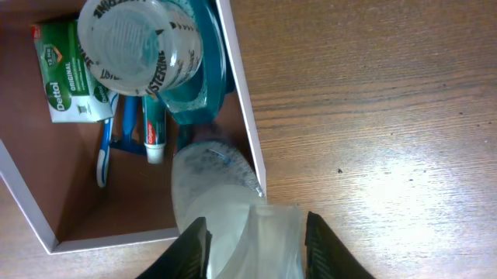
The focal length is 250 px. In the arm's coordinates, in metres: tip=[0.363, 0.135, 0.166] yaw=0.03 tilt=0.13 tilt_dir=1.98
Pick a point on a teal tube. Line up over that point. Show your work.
Teal tube: at (154, 109)
Where the gripper would land: (255, 122)
Offset right in the picture: about -0.098 m
Offset up in the picture: about 0.015 m
Picture right, in the arm's axes = (cos(yaw), sin(yaw)) = (cos(0.03), sin(0.03)) = (1.000, 0.030)
Picture up, in the arm's axes = (-sin(yaw), cos(yaw)) = (-0.030, 1.000)
Move = offset right * picture right + offset up * picture up = -0.098 * (1.000, 0.030) + 0.015 * (-0.030, 1.000) = (-0.098, 0.012) m
Goal = tip + move = (0.363, 0.135) + (-0.098, 0.012) = (0.265, 0.147) m
Distance to move = sqrt((-0.098)^2 + 0.012^2) = 0.099 m
Lined up before the move (within 0.02 m)? 0.099 >= 0.02, so no
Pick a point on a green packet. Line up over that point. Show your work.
Green packet: at (78, 97)
Where the gripper would land: (255, 122)
Offset right in the picture: about -0.156 m
Offset up in the picture: about 0.030 m
Picture right, in the arm's axes = (cos(yaw), sin(yaw)) = (cos(0.03), sin(0.03)) = (1.000, 0.030)
Picture up, in the arm's axes = (-sin(yaw), cos(yaw)) = (-0.030, 1.000)
Move = offset right * picture right + offset up * picture up = -0.156 * (1.000, 0.030) + 0.030 * (-0.030, 1.000) = (-0.157, 0.025) m
Goal = tip + move = (0.363, 0.135) + (-0.157, 0.025) = (0.206, 0.160) m
Distance to move = sqrt((-0.157)^2 + 0.025^2) = 0.159 m
Lined up before the move (within 0.02 m)? 0.159 >= 0.02, so no
